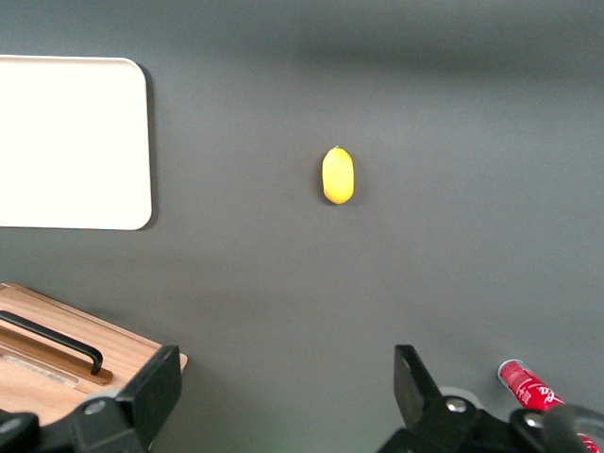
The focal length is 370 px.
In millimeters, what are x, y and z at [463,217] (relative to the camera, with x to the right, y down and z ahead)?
(258, -16, 593)

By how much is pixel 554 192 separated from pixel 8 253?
0.909m

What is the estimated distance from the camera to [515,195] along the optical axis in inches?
23.13

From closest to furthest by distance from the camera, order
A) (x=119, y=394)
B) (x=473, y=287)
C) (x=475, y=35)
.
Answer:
(x=119, y=394), (x=475, y=35), (x=473, y=287)

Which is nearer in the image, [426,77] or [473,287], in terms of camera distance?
[426,77]

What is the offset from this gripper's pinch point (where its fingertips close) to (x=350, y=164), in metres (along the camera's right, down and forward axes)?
(0.076, -0.147, 0.390)

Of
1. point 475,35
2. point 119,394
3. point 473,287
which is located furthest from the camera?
point 473,287

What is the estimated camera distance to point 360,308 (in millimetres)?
618

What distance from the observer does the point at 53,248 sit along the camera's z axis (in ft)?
1.980

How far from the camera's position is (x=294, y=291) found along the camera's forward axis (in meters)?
0.613

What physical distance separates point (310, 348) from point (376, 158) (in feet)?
1.119

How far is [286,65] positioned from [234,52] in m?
0.082

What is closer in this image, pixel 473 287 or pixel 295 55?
pixel 295 55

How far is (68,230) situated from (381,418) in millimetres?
631

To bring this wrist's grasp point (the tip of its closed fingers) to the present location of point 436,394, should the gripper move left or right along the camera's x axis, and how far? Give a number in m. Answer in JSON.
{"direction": "right", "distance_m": 0.047}

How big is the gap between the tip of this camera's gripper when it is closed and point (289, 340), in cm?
49.3

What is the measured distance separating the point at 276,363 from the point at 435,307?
0.292 metres

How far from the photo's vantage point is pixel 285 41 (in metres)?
0.553

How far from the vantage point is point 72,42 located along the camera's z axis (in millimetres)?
554

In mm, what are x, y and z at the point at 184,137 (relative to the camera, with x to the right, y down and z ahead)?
(-193, -143, 575)

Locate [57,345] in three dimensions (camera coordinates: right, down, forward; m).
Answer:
(-0.357, 0.171, 0.516)

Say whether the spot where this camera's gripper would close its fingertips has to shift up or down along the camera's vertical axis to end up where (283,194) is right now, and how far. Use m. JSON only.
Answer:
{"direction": "up", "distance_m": 0.105}

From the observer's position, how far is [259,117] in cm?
57.0

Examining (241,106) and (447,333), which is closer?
(241,106)

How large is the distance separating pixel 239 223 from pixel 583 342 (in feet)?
2.059

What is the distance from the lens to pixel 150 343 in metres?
0.625

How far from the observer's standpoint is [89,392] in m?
0.479
